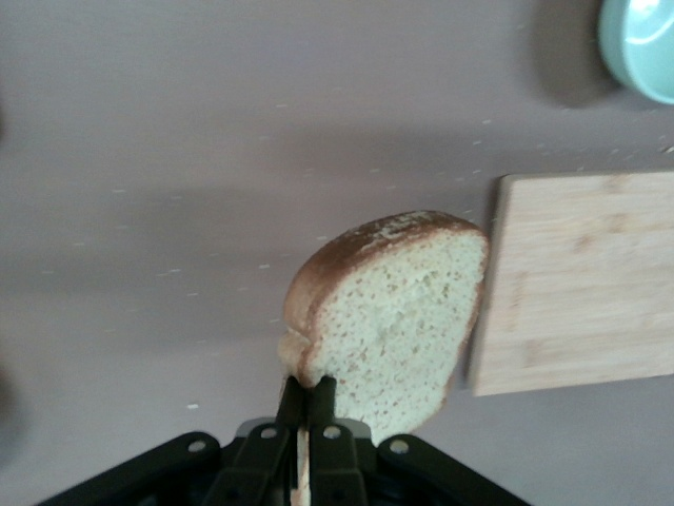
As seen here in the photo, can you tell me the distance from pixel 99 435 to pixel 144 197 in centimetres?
26.4

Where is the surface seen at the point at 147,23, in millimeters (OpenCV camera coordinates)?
(-126, -151, 264)

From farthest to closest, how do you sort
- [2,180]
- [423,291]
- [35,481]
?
1. [35,481]
2. [2,180]
3. [423,291]

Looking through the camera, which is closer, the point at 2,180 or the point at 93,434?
the point at 2,180

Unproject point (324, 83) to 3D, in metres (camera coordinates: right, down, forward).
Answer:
(-0.011, -0.124, 0.294)

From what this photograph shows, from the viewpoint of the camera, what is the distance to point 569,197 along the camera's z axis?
34.3cm

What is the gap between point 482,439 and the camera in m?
0.485

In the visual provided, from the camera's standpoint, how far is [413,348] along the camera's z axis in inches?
7.47

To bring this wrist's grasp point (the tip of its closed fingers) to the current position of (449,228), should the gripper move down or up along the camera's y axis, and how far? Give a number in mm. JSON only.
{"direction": "up", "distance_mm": 71}

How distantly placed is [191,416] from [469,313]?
329 millimetres

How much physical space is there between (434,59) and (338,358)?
23.8 centimetres

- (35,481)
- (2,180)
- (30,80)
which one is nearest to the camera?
(30,80)

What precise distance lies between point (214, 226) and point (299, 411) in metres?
0.225

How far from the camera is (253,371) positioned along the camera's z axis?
0.398 metres

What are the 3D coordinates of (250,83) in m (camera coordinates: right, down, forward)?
(-0.063, -0.121, 0.287)

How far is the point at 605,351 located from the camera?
42.9 cm

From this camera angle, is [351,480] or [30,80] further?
[30,80]

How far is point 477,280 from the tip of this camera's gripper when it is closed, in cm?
9.6

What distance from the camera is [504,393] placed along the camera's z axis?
45.7 centimetres

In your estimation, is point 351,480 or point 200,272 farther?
point 200,272

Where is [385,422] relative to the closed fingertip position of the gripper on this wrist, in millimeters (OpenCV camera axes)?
(34, 24, 40)

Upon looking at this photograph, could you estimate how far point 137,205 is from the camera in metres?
0.314

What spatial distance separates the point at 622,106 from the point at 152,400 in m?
0.496

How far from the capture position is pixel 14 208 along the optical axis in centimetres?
30.3

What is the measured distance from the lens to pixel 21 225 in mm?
309

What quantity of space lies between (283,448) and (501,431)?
45.5cm

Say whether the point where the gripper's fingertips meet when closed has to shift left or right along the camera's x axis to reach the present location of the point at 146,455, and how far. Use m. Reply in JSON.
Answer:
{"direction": "left", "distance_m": 0.040}
